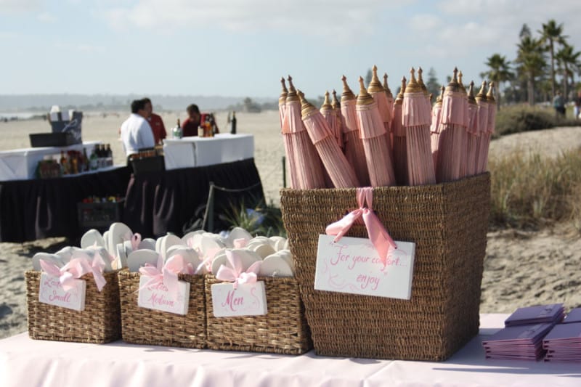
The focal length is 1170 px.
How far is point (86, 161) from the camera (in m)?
7.995
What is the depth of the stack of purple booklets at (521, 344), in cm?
243.1
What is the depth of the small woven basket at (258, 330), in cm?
253.7
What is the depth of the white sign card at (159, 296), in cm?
261.6
